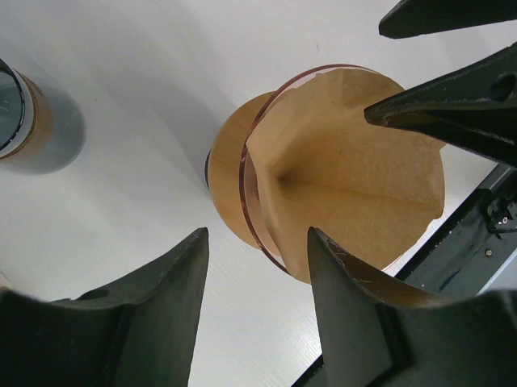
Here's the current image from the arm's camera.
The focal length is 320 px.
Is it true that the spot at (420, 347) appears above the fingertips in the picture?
no
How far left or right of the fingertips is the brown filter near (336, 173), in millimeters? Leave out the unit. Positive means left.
-52
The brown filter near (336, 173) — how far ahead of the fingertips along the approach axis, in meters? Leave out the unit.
0.064
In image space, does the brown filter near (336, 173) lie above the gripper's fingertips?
yes
